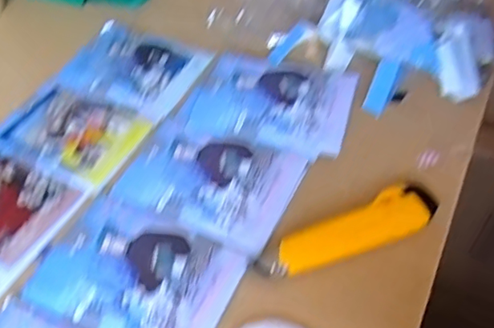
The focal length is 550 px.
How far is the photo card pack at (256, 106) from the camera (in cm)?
53.5
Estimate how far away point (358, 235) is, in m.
0.41
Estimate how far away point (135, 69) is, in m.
0.58
